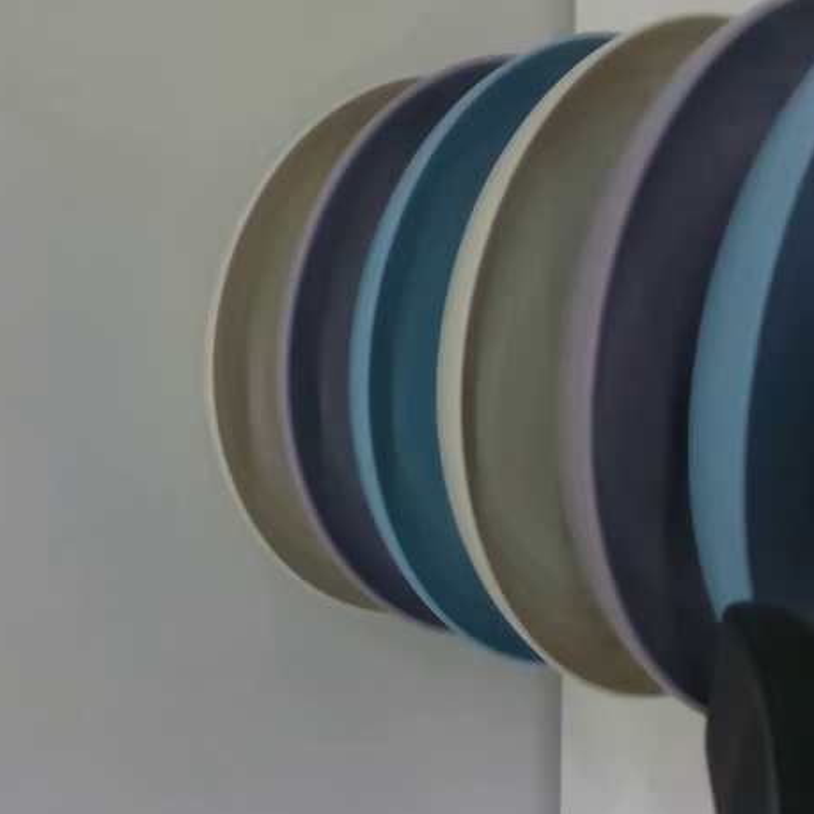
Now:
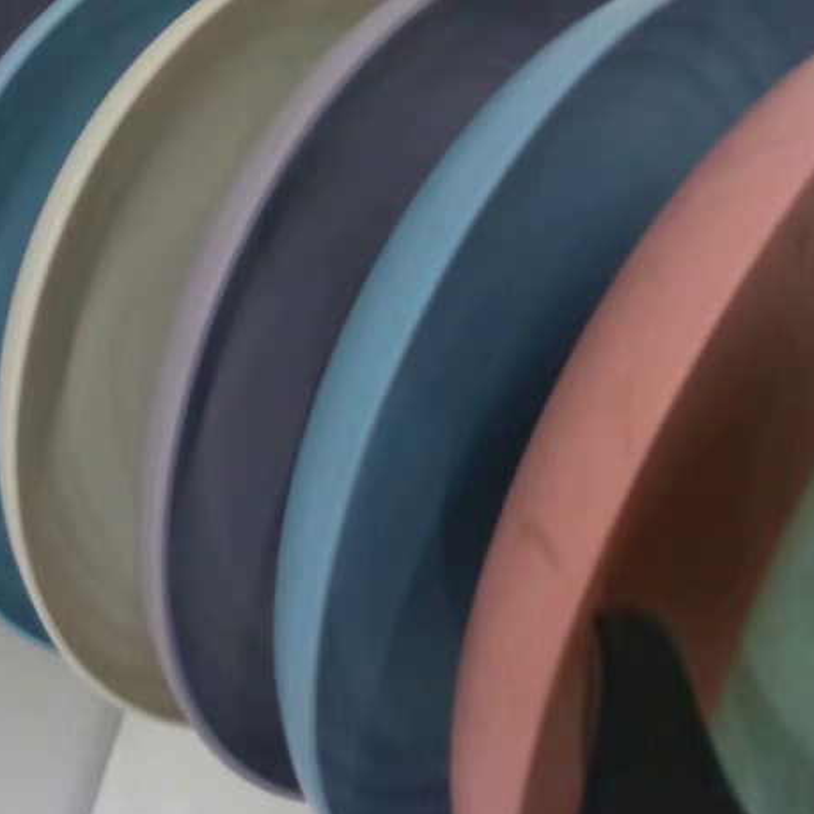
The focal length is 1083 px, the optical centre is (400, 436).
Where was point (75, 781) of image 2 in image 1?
[542, 786]
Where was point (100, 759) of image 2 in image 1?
[558, 764]
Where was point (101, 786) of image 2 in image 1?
[567, 786]
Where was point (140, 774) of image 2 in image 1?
[597, 769]
